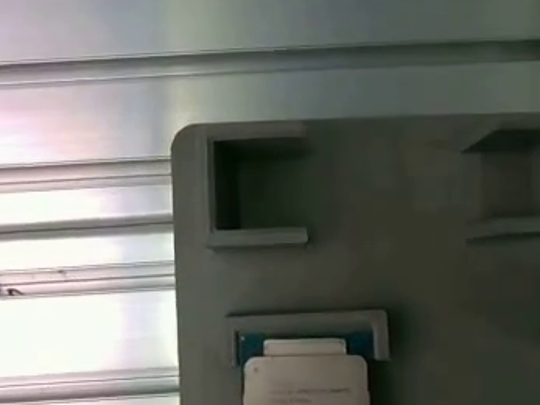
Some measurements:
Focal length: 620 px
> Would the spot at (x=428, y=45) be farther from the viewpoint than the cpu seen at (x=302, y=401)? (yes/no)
Yes.
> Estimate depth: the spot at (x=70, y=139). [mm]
239 millimetres from the camera.
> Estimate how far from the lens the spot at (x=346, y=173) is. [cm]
Roughly 22.9 centimetres from the viewpoint.
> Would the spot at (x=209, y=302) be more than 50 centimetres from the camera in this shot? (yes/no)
No.
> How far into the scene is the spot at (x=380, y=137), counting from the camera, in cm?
The camera is 23.0 centimetres from the spot at (x=380, y=137).
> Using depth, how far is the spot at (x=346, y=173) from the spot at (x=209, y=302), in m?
I'd say 0.069 metres.
